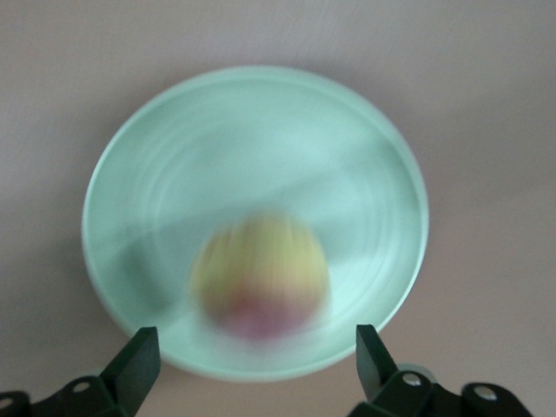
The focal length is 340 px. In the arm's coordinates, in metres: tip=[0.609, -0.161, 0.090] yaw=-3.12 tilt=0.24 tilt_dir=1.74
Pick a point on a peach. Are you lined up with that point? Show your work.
Peach: at (260, 283)
Going straight down, the gripper lands at: (259, 268)
Gap right in the image ≈ 0.000 m
Gap up in the image ≈ -0.010 m
Image right, in the arm's axes = (cos(yaw), sin(yaw)) = (cos(-3.12), sin(-3.12)) = (-1.000, -0.022)
Image up, in the arm's axes = (-sin(yaw), cos(yaw)) = (0.022, -1.000)
Move = gap right × image right + gap up × image up = 0.000 × (-1.000, -0.022) + (-0.010) × (0.022, -1.000) = (0.000, 0.010) m
Goal = tip + move = (0.609, -0.161) + (0.000, 0.010) = (0.609, -0.151) m
Length of the move = √(0.000² + 0.010²) = 0.010 m
Lined up (within 0.02 m)? 0.010 < 0.02, so yes
